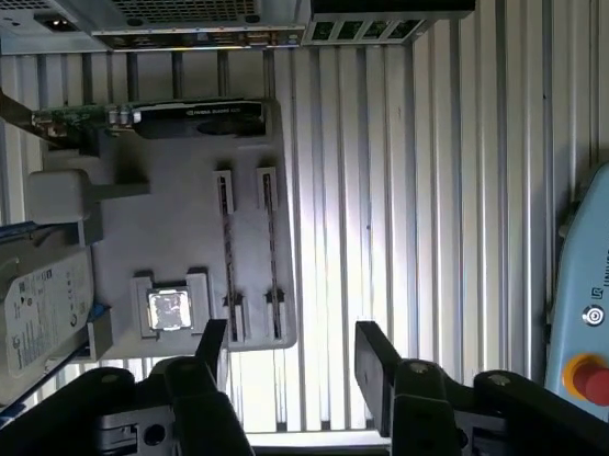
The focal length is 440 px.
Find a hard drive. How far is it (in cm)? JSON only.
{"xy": [13, 292], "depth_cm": 26.3}
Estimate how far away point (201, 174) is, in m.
0.366
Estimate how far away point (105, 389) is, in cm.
9.1
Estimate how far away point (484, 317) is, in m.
0.382
